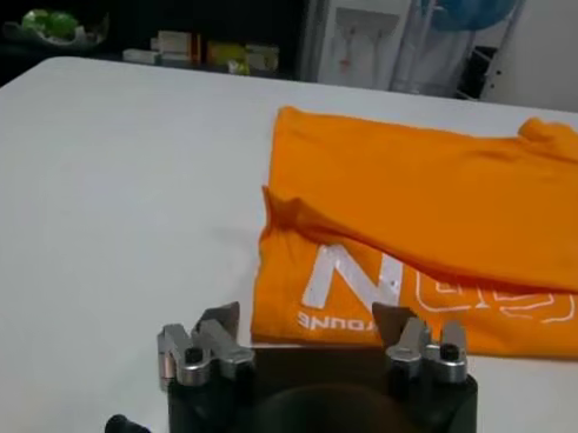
<question>Quick one: depth of the surface at [19, 53]?
[A] 0.91 metres
[B] 1.49 metres
[C] 0.55 metres</question>
<answer>B</answer>
<question>How far does the camera sit from the surface at [166, 113]?
[A] 0.44 metres
[B] 0.73 metres
[C] 1.20 metres</question>
<answer>A</answer>
<question>Compare the surface at [418, 21] with the surface at [35, 344]: which one is closer to the camera?
[A] the surface at [35, 344]
[B] the surface at [418, 21]</question>
<answer>A</answer>
